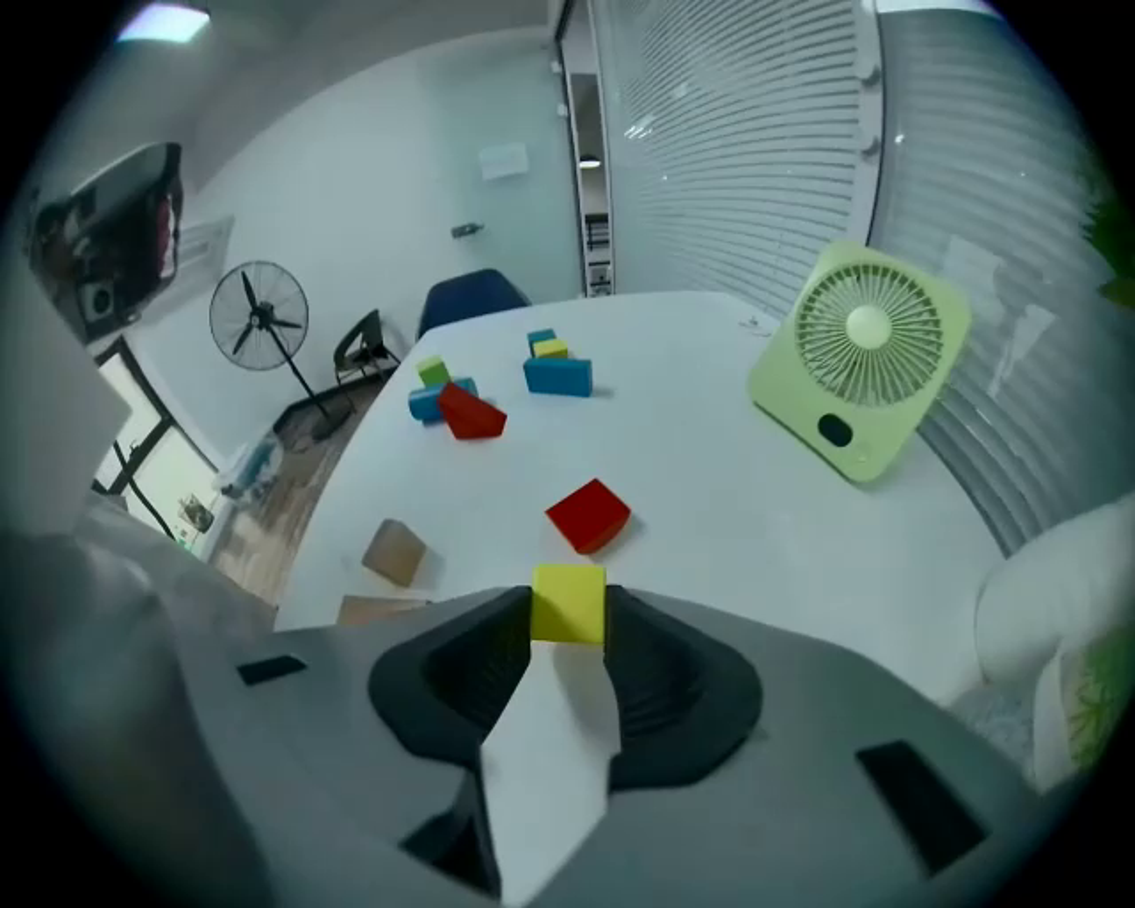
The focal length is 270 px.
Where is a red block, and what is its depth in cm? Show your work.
Position in the image: (589, 516)
Endpoints: (564, 537), (616, 495)
Size in pixels = √((616 − 564)² + (537 − 495)²) = 67 px
Actual size ≈ 3.6 cm
Depth = focal length × actual size ÷ size in pixels = 270 × 3.6 ÷ 67 = 14.5 cm
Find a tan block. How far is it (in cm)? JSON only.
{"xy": [394, 554], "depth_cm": 12.9}
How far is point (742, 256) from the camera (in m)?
0.380
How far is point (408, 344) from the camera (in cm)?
207.6
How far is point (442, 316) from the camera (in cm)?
85.8
